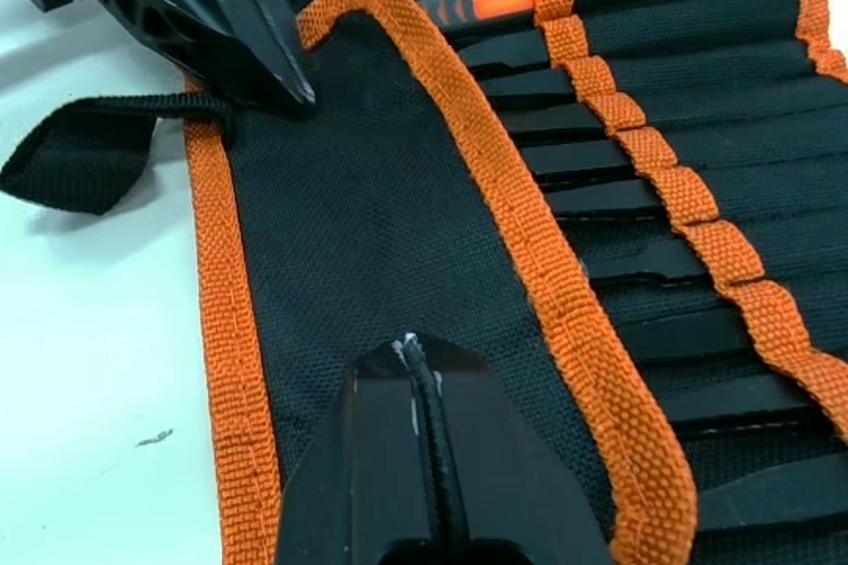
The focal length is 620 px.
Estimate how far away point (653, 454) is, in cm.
8.5
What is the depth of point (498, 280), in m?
0.11
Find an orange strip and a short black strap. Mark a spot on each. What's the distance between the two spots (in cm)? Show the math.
Orange strip: at (770, 312), depth ≈ 10.3 cm
Short black strap: at (85, 155), depth ≈ 12.6 cm
Difference in the image plane ≈ 13.0 cm
Depth difference = 12.6 − 10.3 = 2.3 cm
Distance = √(difference in the image plane² + depth difference²) = √(13.0² + 2.3²) = 13.2 cm
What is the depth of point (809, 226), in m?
0.12
